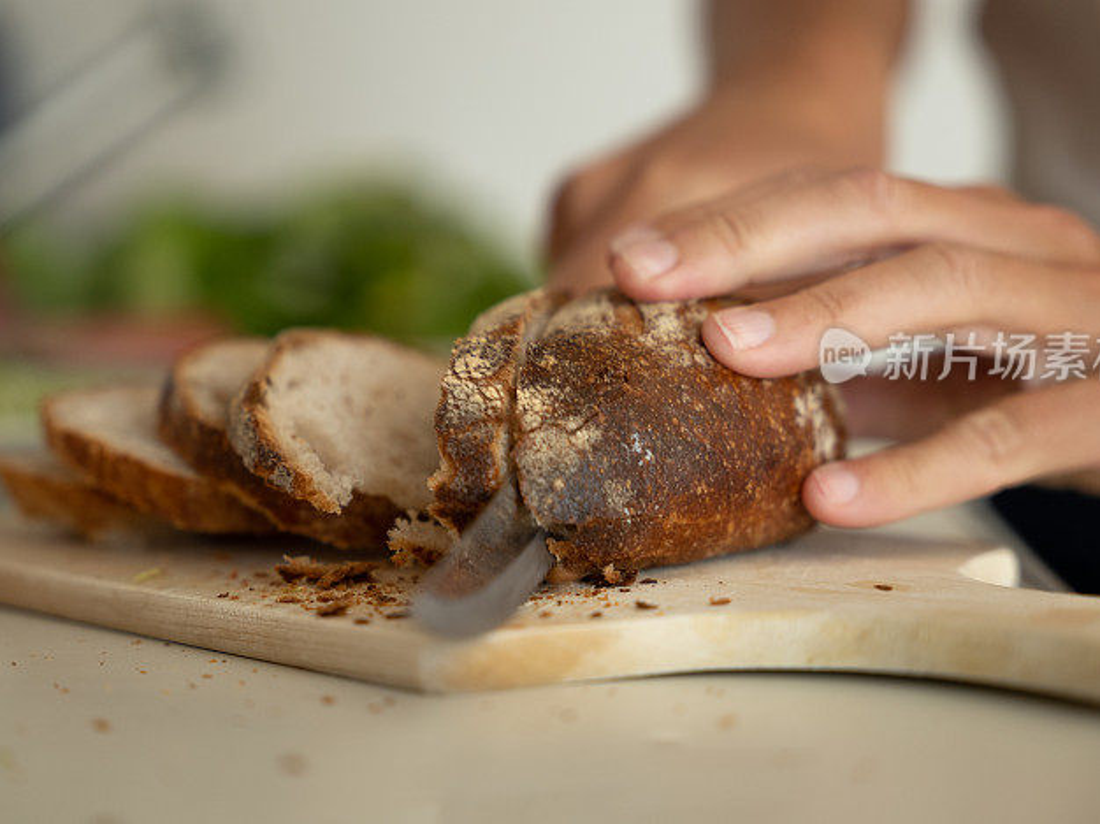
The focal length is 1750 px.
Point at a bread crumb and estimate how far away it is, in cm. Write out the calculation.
Location: (324, 571)
Edge pixels: (276, 571), (373, 573)
Size in the image = √((373 - 276)² + (573 - 571)²) = 97 px
Real size ≈ 2.7 cm
Distance = focal length · real size / size in the image = 1750 · 2.7 / 97 = 48.7 cm
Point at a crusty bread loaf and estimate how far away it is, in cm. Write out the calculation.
Location: (624, 434)
Edge pixels: (438, 413), (835, 455)
Size in the image = √((835 - 438)² + (455 - 413)²) = 399 px
Real size ≈ 10.7 cm
Distance = focal length · real size / size in the image = 1750 · 10.7 / 399 = 46.9 cm
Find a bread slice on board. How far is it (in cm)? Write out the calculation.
Location: (224, 464)
Edge pixels: (173, 368), (354, 549)
Size in the image = √((354 - 173)² + (549 - 368)²) = 256 px
Real size ≈ 7.6 cm
Distance = focal length · real size / size in the image = 1750 · 7.6 / 256 = 52.0 cm
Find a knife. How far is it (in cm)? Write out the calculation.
Location: (485, 570)
Edge pixels: (434, 631), (529, 515)
Size in the image = √((529 - 434)² + (631 - 515)²) = 150 px
Real size ≈ 3.8 cm
Distance = focal length · real size / size in the image = 1750 · 3.8 / 150 = 44.3 cm
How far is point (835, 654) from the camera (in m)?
0.435
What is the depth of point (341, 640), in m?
0.431
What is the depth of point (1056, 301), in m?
0.524
